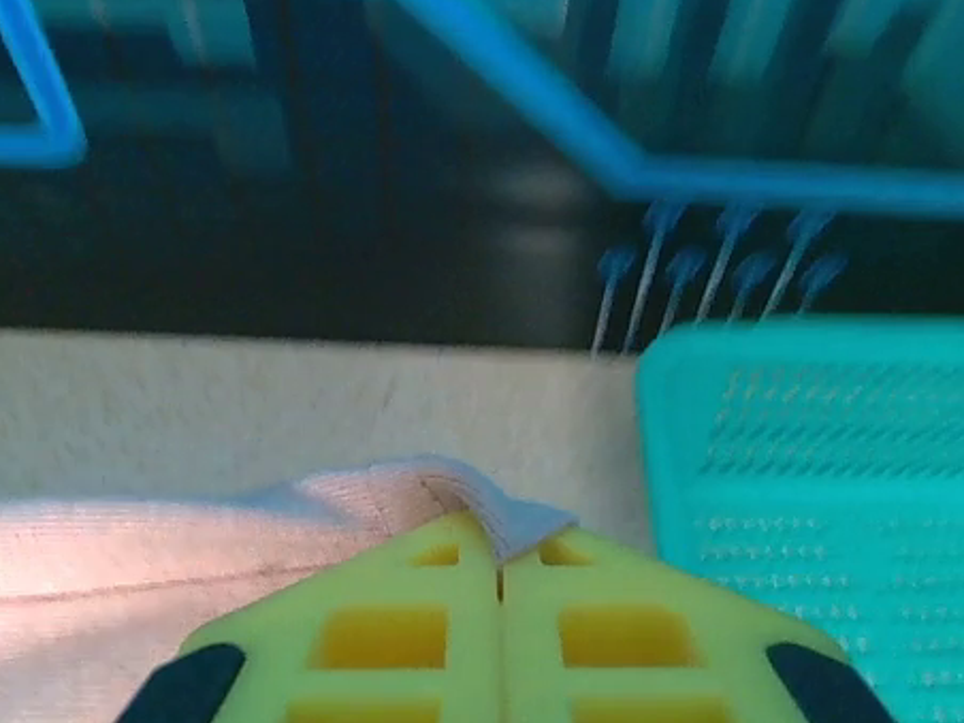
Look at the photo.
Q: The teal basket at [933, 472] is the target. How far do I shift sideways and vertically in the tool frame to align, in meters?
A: Right: 0.235 m and down: 0.234 m
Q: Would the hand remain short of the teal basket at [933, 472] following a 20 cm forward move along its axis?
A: Yes
